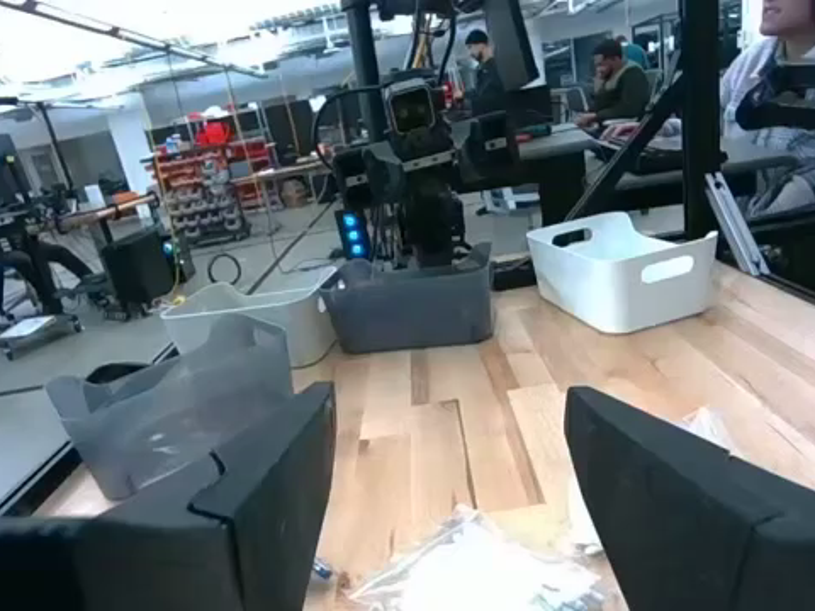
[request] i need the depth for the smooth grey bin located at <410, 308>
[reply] 52.6 centimetres
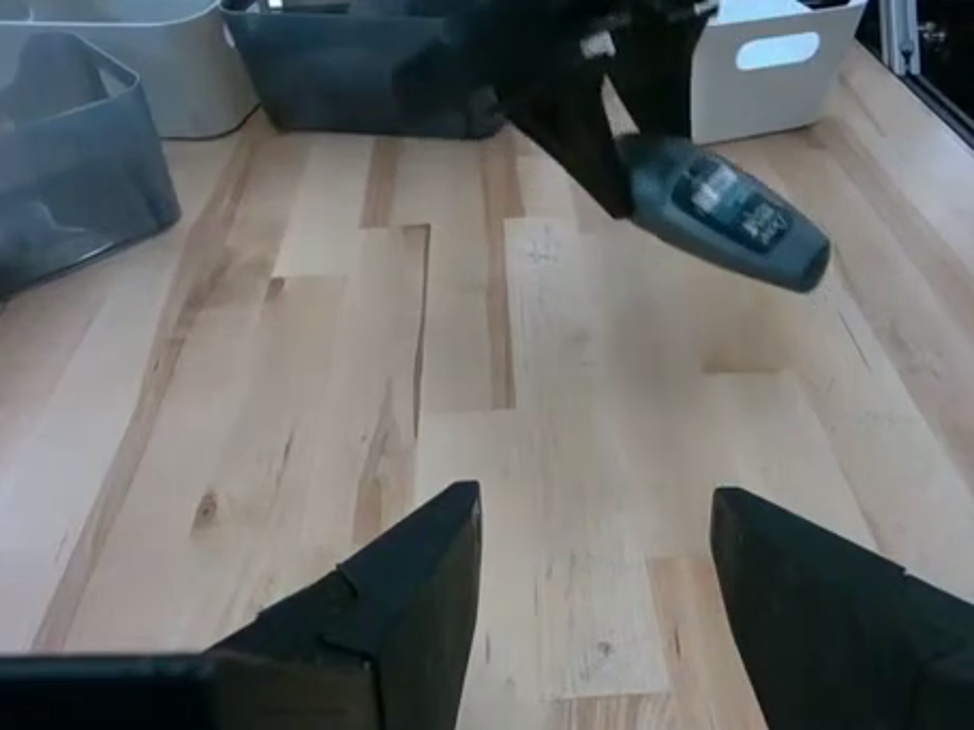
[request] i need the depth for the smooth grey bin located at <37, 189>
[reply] 35.9 centimetres
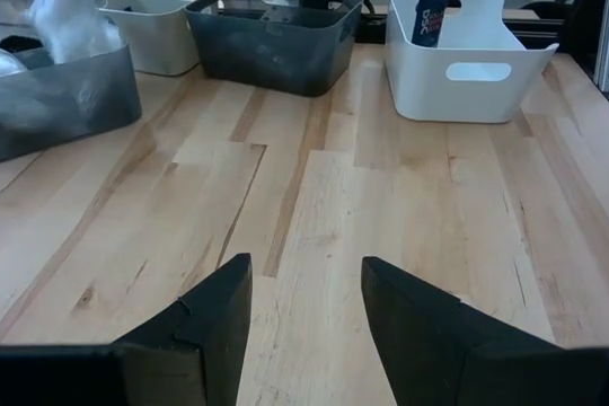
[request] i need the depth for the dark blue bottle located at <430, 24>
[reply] 38.8 centimetres
